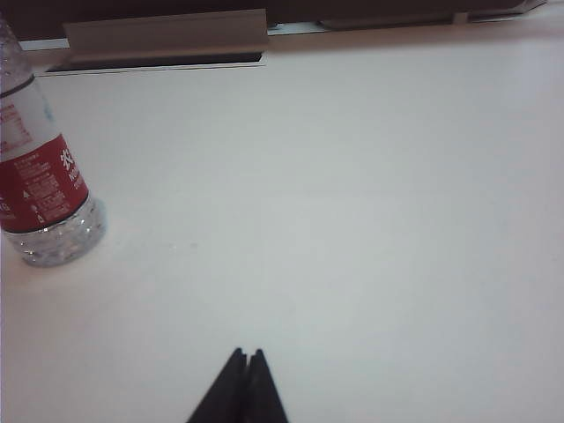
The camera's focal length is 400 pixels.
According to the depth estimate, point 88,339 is 24.6 cm from the camera.
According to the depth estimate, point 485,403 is 19.5 cm from the camera.
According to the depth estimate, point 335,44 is 66.2 cm from the camera.
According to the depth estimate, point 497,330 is 22.6 cm from the camera.
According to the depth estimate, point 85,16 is 71.3 cm from the camera.
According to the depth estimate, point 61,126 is 50.8 cm from the camera.
